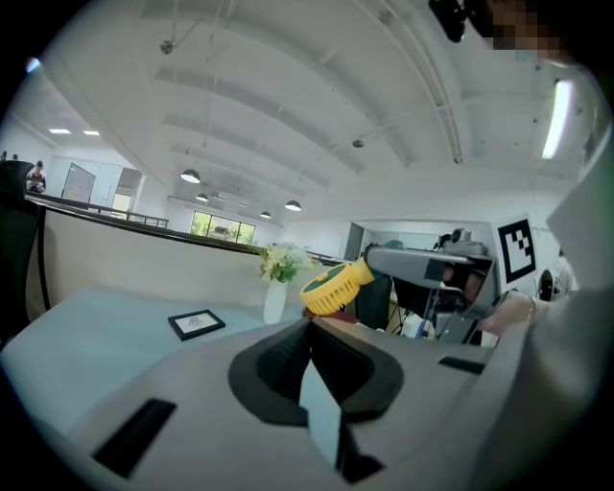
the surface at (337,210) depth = 4.3 meters.
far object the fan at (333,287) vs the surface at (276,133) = The surface at (276,133).
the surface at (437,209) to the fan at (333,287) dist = 3.5 meters.
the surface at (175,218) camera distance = 4.4 meters.
